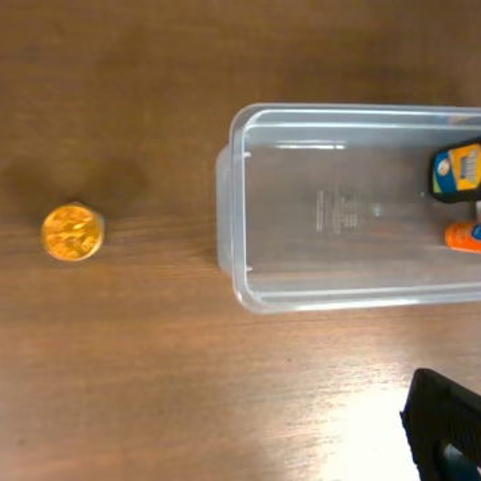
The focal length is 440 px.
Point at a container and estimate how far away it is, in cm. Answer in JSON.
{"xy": [330, 218], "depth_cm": 38.9}
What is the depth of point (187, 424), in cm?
37.4
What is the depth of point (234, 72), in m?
0.370
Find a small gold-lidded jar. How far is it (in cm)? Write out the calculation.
Pixel: (72, 227)
Edges: (42, 232), (103, 232)
Size in pixels = 103 − 42 = 61 px
Actual size ≈ 4.2 cm
Depth = focal length × actual size ÷ size in pixels = 440 × 4.2 ÷ 61 = 30.3 cm
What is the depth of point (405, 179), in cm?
40.0
